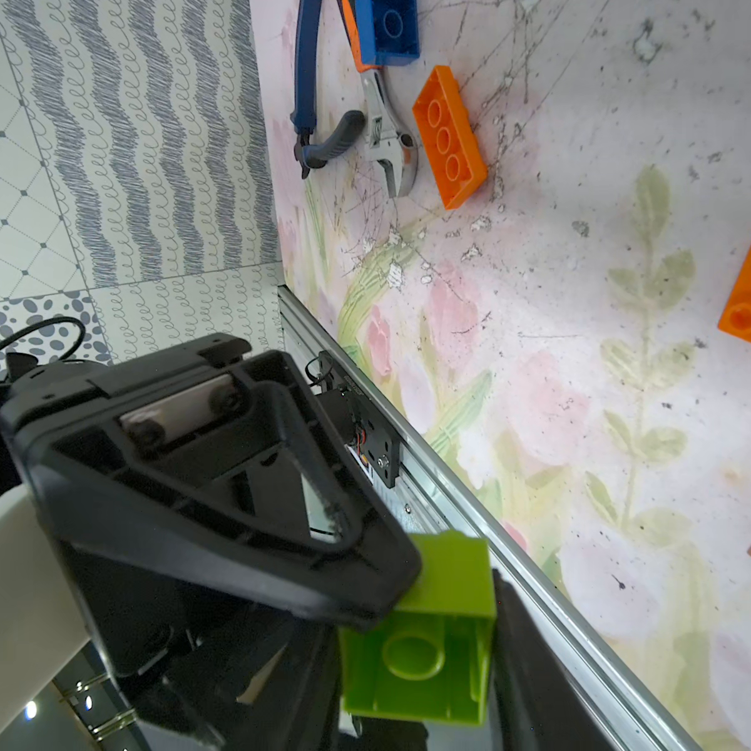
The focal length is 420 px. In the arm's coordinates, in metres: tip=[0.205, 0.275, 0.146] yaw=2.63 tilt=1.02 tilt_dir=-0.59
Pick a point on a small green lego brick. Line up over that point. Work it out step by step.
Small green lego brick: at (418, 649)
Going straight down, the gripper lands at: (410, 607)
Gap right in the picture ~ 0.008 m
Gap up in the picture ~ -0.001 m
Picture right, in the arm's axes = (cos(yaw), sin(yaw)) = (cos(2.63), sin(2.63)) = (-0.872, 0.490)
Picture up, in the arm's axes = (-sin(yaw), cos(yaw)) = (-0.490, -0.872)
Move = gap right * picture right + gap up * picture up = 0.008 * (-0.872, 0.490) + (-0.001) * (-0.490, -0.872) = (-0.006, 0.005) m
New position = tip + move = (0.205, 0.275) + (-0.006, 0.005) = (0.199, 0.280) m
Length of the move = sqrt((-0.006)**2 + 0.005**2) = 0.008 m
Lined up already (within 0.02 m)? 0.008 < 0.02, so yes
